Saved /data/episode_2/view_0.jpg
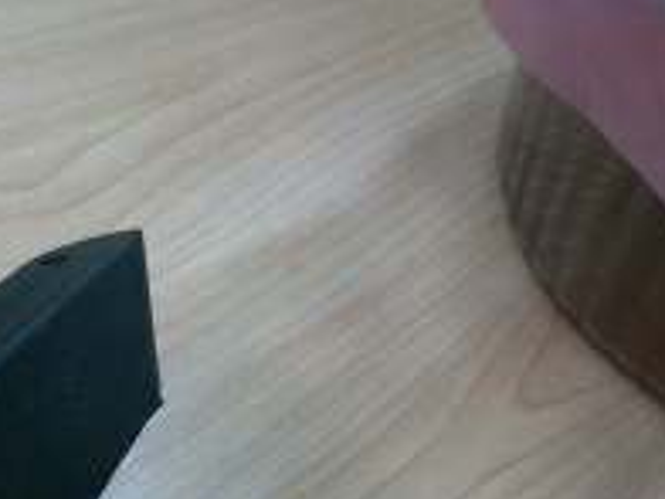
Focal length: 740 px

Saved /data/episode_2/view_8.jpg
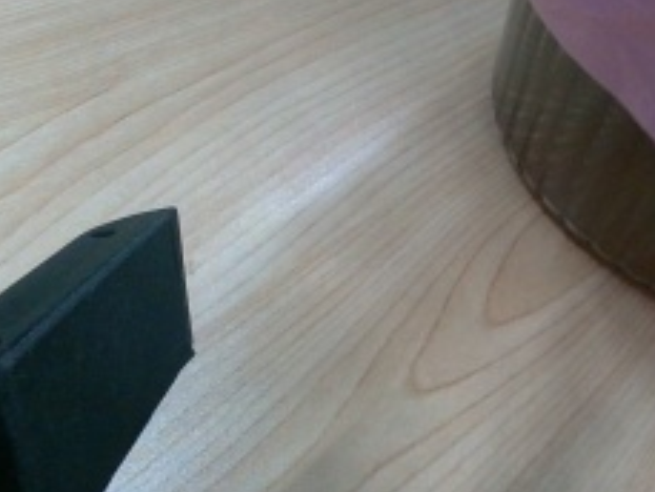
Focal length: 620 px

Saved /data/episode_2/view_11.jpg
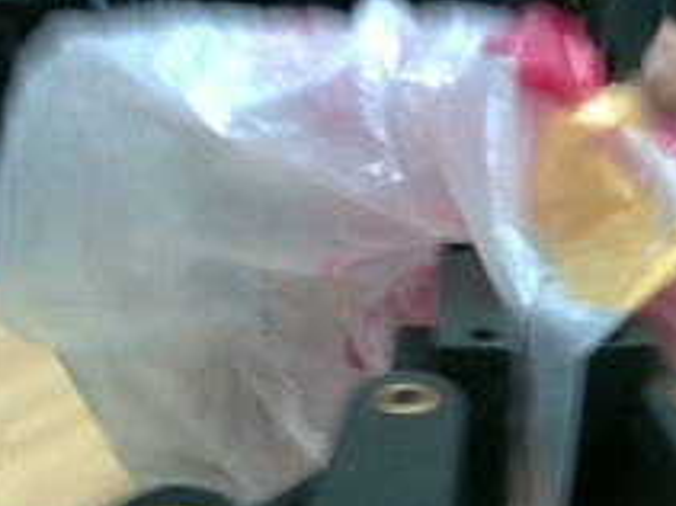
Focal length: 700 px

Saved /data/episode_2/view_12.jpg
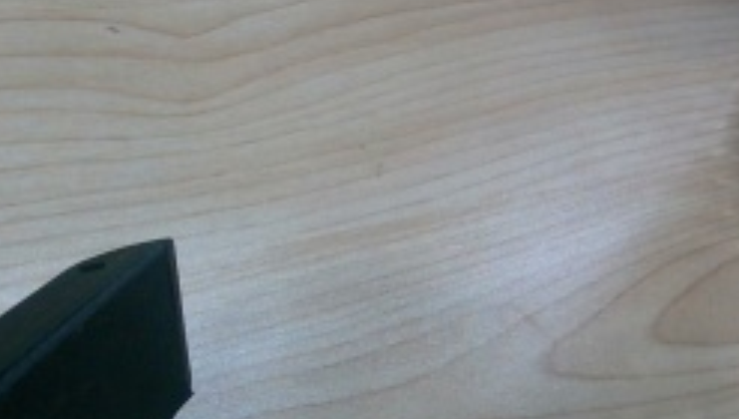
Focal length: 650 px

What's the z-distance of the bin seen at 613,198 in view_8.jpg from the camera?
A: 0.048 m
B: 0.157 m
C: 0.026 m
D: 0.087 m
B
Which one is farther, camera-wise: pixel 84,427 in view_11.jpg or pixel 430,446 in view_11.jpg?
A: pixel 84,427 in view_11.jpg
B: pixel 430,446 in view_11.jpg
A
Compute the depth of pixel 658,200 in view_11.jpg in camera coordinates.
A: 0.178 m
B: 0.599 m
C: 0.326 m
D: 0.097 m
D
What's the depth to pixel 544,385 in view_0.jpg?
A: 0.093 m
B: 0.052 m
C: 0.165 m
C
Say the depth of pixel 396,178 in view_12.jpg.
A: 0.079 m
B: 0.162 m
B
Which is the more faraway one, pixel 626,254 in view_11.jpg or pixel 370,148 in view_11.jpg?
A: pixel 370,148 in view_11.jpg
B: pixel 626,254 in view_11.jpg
A
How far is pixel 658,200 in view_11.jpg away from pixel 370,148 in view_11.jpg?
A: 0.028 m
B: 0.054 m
B
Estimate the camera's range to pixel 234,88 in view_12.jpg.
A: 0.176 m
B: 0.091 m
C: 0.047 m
A
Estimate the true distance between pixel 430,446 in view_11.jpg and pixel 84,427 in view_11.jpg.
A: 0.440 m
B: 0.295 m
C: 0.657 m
A
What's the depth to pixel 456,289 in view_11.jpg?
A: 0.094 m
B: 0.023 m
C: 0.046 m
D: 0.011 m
A
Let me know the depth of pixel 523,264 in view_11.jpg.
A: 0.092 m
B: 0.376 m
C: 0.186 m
A
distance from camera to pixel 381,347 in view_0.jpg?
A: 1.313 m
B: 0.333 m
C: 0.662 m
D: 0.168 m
D
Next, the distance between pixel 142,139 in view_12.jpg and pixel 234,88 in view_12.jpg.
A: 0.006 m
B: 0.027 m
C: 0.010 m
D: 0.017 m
B
